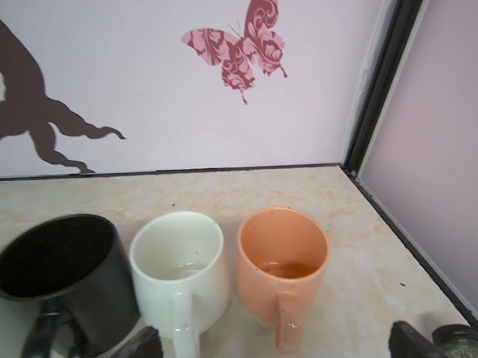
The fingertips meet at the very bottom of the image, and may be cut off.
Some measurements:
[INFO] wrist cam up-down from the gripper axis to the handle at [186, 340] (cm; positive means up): -8.1
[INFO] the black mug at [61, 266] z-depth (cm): 22.5
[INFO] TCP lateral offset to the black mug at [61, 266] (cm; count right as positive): -19.9
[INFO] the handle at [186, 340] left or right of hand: left
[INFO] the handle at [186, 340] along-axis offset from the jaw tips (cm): 5.4
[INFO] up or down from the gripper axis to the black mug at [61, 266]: down
